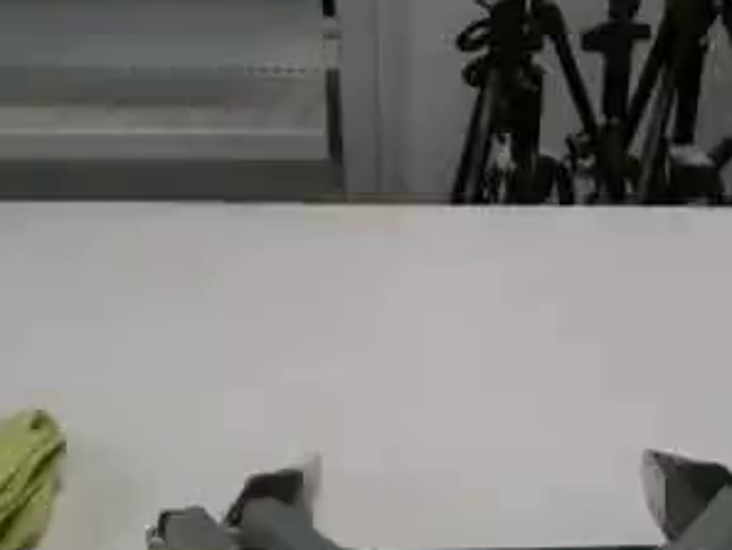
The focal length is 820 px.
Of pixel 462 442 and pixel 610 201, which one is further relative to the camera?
pixel 610 201

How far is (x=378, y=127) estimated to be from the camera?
1514 mm

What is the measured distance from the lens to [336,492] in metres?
0.352

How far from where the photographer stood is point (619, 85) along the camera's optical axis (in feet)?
3.788

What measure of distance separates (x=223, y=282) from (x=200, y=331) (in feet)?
0.220

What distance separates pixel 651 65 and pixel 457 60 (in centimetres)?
41.5

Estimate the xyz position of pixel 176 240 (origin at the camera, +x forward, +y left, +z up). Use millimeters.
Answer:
(627, 138, 25)

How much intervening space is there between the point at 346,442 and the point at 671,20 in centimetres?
99.9

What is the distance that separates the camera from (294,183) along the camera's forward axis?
4.908ft

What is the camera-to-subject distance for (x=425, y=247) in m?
0.594

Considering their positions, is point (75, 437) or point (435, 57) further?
point (435, 57)

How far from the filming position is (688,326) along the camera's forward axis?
469 mm

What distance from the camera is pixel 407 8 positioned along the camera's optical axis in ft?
4.886

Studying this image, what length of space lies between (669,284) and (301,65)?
103.9 cm

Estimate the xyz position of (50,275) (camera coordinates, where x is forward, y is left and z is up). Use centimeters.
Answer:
(57.9, 21.0, -0.1)

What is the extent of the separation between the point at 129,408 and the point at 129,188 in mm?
1167

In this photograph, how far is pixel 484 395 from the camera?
41.5 cm

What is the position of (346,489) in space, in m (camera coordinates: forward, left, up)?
(0.354, 0.008, -0.093)

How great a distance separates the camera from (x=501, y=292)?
524mm

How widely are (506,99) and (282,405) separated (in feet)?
2.500

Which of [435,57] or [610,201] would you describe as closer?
[610,201]

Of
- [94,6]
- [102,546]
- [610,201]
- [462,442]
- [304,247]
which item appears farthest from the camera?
[94,6]

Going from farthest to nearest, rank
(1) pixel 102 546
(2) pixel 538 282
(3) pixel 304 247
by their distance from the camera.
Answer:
(3) pixel 304 247 > (2) pixel 538 282 > (1) pixel 102 546
